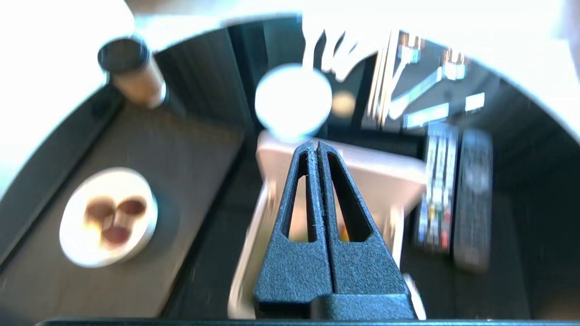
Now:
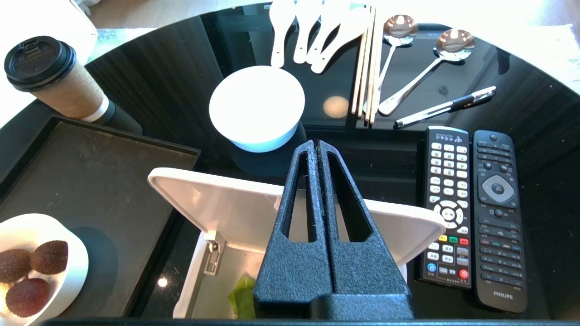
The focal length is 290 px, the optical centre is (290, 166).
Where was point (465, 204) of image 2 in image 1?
[450, 191]
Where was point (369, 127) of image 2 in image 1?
[380, 129]
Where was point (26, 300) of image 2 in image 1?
[113, 237]
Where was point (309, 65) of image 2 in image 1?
[334, 73]
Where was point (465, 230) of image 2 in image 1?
[448, 211]
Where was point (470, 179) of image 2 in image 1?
[456, 173]
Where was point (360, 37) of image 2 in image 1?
[375, 54]
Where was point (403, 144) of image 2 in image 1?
[406, 140]
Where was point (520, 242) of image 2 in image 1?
[489, 222]
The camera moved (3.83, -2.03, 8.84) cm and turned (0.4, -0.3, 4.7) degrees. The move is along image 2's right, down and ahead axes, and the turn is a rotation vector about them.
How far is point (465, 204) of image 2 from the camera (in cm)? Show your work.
Same point in image 1: (450, 191)
Lens distortion: small
Without the rotation = (450, 191) rotated by (-0.4, 0.3, -4.7) degrees = (454, 180)
Parallax in y = 180 - 204 = -24 px
Pixels from centre = 180 - 166 = 14 px
Depth = (focal length * move down - pixels from centre * move ahead) / parallax = (290 * (-2.03) - 14 * 8.84) / (-24) = (-588.7 - 123.76) / (-24) = -712.46 / (-24) = 29.7 cm
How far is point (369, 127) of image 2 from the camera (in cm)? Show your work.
Same point in image 1: (380, 129)
Lens distortion: small
Without the rotation = (380, 129) rotated by (-0.4, 0.3, -4.7) degrees = (378, 124)
Parallax in x = 378 - 369 = 9 px, too small to triangulate
Depth by eye ~ 36.4 cm
